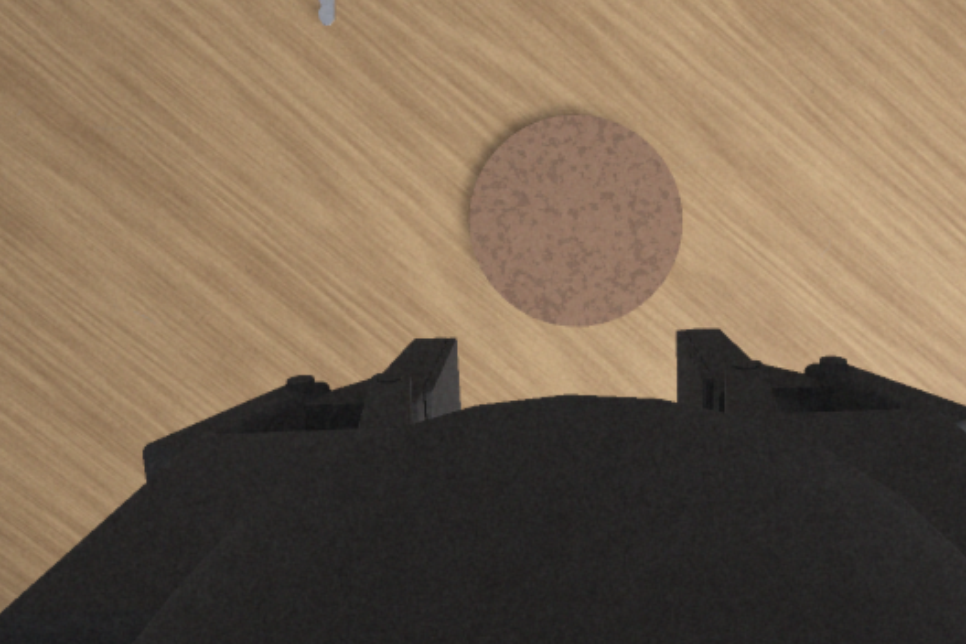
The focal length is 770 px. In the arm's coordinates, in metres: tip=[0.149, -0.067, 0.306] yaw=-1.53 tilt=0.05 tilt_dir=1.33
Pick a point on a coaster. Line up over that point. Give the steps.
Coaster: pixel (575, 220)
Spot straight below the gripper: (583, 232)
Error right in the picture ≈ -0.004 m
Error up in the picture ≈ 0.006 m
Picture right, in the arm's axes = (cos(yaw), sin(yaw)) = (cos(-1.53), sin(-1.53)) = (0.041, -0.999)
Picture up, in the arm's axes = (-sin(yaw), cos(yaw)) = (0.999, 0.041)
Move = error right × picture right + error up × picture up = -0.004 × (0.041, -0.999) + 0.006 × (0.999, 0.041) = (0.006, 0.004) m
Target = tip + move = (0.149, -0.067) + (0.006, 0.004) = (0.155, -0.063) m
Length of the move = √(0.006² + 0.004²) = 0.007 m
Lined up to begin with (within 0.02 m)? 0.007 < 0.02, so yes
